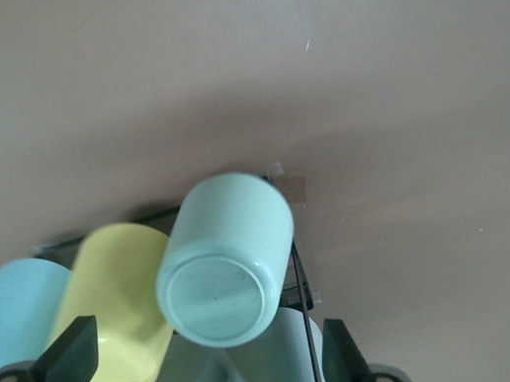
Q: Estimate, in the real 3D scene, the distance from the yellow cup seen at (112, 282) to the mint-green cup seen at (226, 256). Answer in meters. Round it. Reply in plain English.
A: The straight-line distance between the yellow cup seen at (112, 282) and the mint-green cup seen at (226, 256) is 0.08 metres.
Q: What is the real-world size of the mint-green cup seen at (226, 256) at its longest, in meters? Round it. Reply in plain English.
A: The estimate for the length of the mint-green cup seen at (226, 256) is 0.09 metres.
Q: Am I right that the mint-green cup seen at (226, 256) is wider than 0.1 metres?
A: no
